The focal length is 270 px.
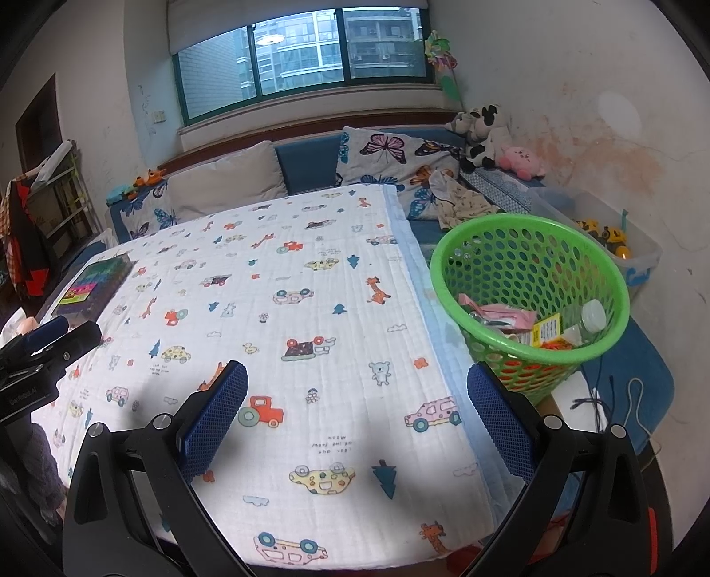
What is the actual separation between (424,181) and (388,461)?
1160 millimetres

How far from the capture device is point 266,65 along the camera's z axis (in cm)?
149.0

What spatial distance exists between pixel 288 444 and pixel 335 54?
2.29 metres

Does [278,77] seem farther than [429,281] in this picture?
Yes

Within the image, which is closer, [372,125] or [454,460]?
[454,460]

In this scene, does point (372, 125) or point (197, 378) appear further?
point (372, 125)

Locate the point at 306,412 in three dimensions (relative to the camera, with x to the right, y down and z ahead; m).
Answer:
(-0.044, 0.109, 0.217)

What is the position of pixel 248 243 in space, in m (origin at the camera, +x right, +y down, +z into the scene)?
(-0.200, -0.079, 0.473)

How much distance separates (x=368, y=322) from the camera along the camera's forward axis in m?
0.29

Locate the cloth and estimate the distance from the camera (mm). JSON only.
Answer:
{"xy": [311, 311], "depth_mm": 318}

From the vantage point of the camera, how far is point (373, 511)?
147 millimetres

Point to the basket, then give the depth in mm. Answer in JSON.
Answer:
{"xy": [528, 289], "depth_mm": 416}

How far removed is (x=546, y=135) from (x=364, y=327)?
3.846 ft

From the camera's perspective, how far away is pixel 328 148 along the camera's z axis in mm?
1205

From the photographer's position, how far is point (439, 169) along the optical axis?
1.17 meters

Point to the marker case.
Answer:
[96,282]

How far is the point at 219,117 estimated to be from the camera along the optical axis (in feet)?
5.14

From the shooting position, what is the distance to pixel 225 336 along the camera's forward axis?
297 millimetres

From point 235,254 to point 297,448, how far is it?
362 mm

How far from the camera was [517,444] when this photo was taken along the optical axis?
6.1 centimetres

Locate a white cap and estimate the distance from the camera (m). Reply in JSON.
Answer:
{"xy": [590, 318], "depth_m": 0.236}
